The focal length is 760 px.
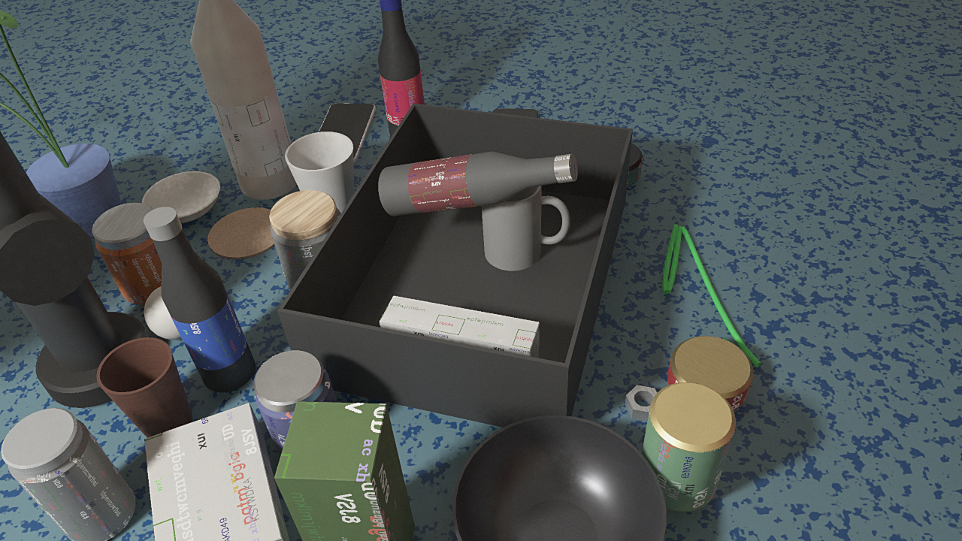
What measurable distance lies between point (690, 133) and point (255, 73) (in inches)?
25.19

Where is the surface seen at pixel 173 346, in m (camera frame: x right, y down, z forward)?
(-0.366, 0.091, 0.904)

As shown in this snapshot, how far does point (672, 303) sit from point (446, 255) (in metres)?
0.291

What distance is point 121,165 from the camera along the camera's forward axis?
118.3 cm

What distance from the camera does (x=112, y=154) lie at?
3.958 ft

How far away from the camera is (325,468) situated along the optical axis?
54.9 cm

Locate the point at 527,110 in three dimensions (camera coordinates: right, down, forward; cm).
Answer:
(7.4, -25.8, 122.1)

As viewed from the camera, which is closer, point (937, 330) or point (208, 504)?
point (208, 504)

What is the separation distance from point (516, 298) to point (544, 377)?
0.720 feet

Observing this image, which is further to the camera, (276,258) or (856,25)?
(856,25)

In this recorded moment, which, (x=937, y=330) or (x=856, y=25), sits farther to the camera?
(x=856, y=25)

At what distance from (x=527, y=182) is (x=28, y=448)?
53.6cm

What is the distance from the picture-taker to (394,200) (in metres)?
0.893

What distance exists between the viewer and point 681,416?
0.666 meters

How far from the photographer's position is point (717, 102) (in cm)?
122.2

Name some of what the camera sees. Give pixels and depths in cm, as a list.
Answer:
- coaster [242,234]: 104.2 cm

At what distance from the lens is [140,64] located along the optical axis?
141.9 centimetres

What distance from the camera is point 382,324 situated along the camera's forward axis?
2.582 ft
